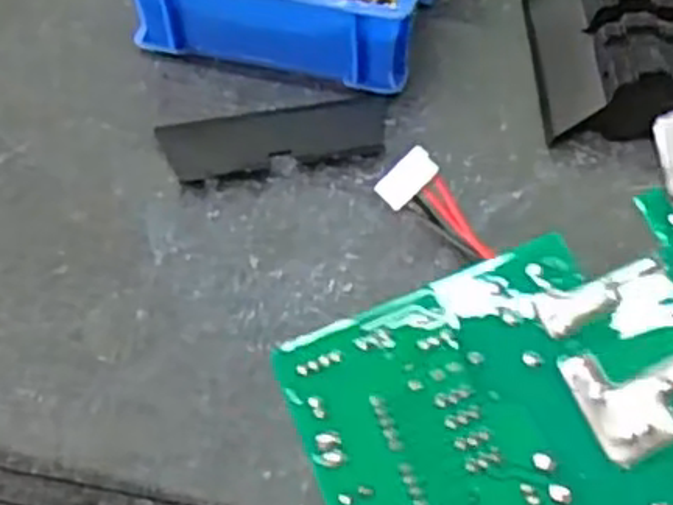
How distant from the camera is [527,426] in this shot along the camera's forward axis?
0.196 metres

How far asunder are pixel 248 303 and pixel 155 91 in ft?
0.459

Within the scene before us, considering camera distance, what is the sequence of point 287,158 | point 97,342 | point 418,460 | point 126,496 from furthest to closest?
point 287,158 > point 97,342 > point 126,496 > point 418,460

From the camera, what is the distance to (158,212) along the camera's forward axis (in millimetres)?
438

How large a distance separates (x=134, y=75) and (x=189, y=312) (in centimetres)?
14.9

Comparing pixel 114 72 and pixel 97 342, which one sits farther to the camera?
pixel 114 72

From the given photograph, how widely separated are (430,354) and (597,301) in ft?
0.124

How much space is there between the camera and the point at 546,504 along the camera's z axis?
18.9 centimetres

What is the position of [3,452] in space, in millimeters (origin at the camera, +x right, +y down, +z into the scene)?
(-121, 73, 369)

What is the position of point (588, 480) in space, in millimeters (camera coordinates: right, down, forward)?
(49, 45, 189)

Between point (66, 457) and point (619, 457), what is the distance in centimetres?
23.7

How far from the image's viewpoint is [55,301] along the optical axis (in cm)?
40.7

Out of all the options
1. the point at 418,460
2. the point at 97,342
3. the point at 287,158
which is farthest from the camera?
the point at 287,158

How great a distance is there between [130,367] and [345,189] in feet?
0.410

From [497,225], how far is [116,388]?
0.581 feet

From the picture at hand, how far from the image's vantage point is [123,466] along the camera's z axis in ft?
1.199

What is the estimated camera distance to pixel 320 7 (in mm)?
451

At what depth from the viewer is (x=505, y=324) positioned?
0.676ft

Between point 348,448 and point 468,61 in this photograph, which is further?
point 468,61

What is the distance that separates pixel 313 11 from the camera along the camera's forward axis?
0.453 meters

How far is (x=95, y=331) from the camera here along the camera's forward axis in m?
0.400

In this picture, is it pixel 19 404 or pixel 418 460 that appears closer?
pixel 418 460

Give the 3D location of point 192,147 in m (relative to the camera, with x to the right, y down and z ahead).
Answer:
(-0.067, -0.050, 0.463)
